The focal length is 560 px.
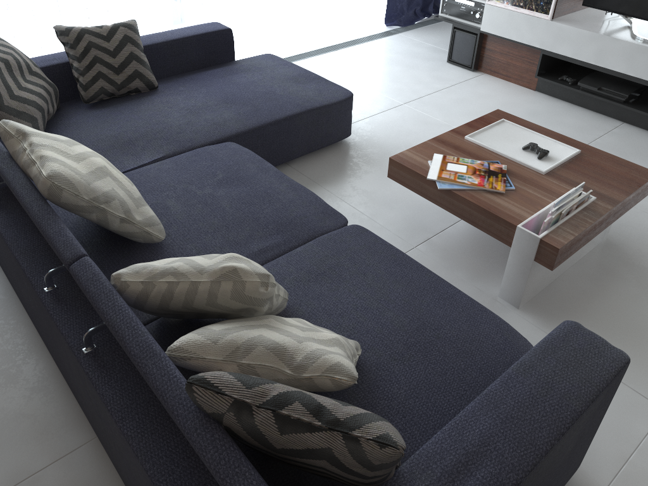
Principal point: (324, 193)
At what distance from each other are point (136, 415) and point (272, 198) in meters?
1.07

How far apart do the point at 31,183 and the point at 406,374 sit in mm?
1223

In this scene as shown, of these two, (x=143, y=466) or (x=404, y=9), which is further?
(x=404, y=9)

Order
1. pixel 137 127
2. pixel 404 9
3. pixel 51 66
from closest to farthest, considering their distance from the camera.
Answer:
pixel 137 127
pixel 51 66
pixel 404 9

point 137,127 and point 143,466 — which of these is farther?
point 137,127

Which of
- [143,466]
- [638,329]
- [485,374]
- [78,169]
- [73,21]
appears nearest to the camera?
[143,466]

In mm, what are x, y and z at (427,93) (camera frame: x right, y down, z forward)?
(711, -682, 3843)

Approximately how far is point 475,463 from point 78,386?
41.9 inches

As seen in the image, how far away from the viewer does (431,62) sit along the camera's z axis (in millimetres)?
4352

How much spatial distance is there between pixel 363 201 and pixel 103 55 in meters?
1.49

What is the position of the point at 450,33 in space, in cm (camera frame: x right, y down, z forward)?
(113, -143, 499)

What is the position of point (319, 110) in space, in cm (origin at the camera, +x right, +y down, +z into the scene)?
(-2, -43, 294)

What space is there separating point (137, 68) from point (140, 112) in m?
0.32

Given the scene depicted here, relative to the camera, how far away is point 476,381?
1.47 m

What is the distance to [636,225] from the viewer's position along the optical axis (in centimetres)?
261

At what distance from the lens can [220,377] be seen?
1038 millimetres

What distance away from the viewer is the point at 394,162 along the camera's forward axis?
7.83 ft

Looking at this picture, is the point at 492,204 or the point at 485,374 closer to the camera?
the point at 485,374

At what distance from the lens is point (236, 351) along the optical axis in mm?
1189

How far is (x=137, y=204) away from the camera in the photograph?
72.2 inches

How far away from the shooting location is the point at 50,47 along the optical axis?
11.0 feet

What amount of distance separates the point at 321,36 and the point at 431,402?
373 cm

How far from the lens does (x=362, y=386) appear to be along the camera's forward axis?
4.71ft
